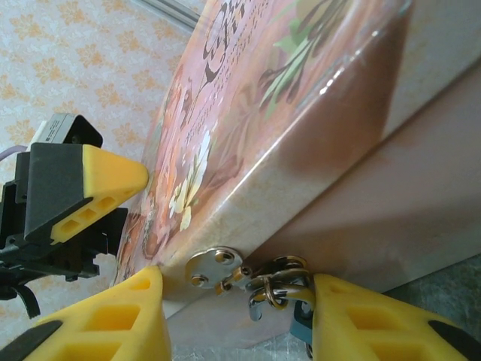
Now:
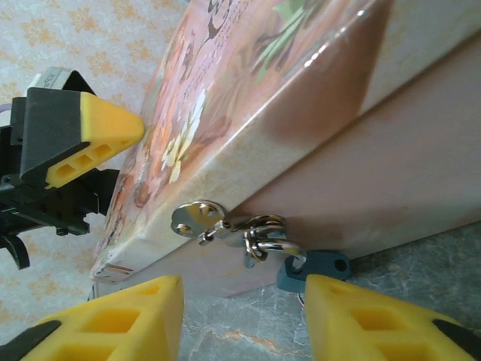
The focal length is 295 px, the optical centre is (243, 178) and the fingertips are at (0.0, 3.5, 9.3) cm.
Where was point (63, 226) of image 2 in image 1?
[71, 274]
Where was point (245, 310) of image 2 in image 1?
[257, 353]
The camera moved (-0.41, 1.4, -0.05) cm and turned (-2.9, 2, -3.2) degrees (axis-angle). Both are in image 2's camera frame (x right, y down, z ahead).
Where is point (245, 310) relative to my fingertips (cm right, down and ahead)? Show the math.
Same point in image 1: (257, 353)
Lens distortion: small
Without the rotation = (257, 353) rotated by (2.9, -2, 3.2) degrees = (237, 334)
Parallax in y = 334 - 310 = 24 px
Pixels from centre = 334 - 178 = 156 px
Depth = (focal length * move down - pixels from centre * move ahead) / parallax = (295 * 1.4 - 156 * (-0.05)) / 24 = (413 - (-7.8)) / 24 = 420.8 / 24 = 17.5 cm
Right of the camera = (x - centre x) * depth / focal length = (245 - 243) * 17.5 / 295 = 0.1 cm
Down from the camera = (y - centre y) * depth / focal length = (310 - 178) * 17.5 / 295 = 7.8 cm
Offset = (right, down, depth) - fingertips = (0.1, 7.8, 17.5) - (0.0, 3.5, 9.3) = (0.1, 4.3, 8.2) cm
Would closing now pinch that exact spot? no
